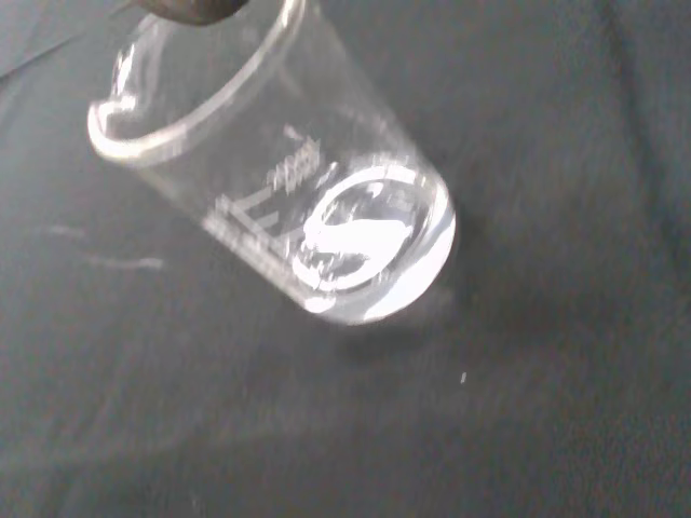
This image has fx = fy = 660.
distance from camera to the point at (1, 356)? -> The point at (1, 356) appears at a camera distance of 33.3 centimeters.
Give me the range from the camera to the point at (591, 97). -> The point at (591, 97) appears at a camera distance of 22.3 centimeters.
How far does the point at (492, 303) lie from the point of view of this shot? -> From the lens, the point at (492, 303) is about 20.0 centimeters away.
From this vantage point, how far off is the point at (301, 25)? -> The estimated depth of the point at (301, 25) from the camera is 16.0 centimeters.
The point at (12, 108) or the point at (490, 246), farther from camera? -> From the camera's viewpoint, the farther of the point at (12, 108) and the point at (490, 246) is the point at (12, 108).
